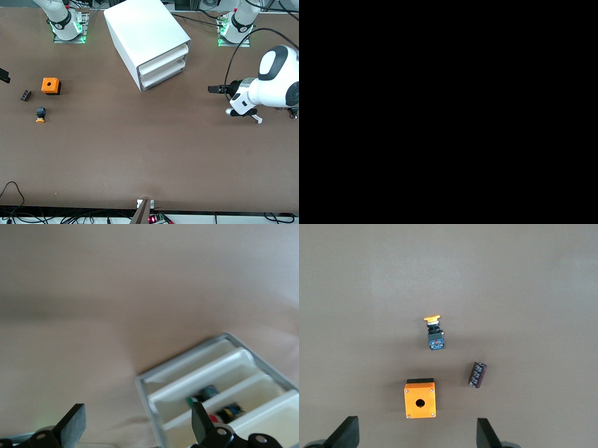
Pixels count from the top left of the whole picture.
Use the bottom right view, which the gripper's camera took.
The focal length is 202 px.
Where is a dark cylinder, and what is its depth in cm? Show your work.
Pixel: (477, 374)
Edge pixels: (473, 386), (481, 362)
Size in the image = √((481 - 473)² + (386 - 362)²) = 25 px
True size ≈ 6.5 cm
Distance = focal length × true size / size in the image = 202 × 6.5 / 25 = 52.5 cm
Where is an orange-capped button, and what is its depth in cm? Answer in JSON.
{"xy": [434, 330], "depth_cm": 47.6}
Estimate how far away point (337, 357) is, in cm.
51.2
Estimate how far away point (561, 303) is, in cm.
49.2
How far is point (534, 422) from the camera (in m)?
0.568
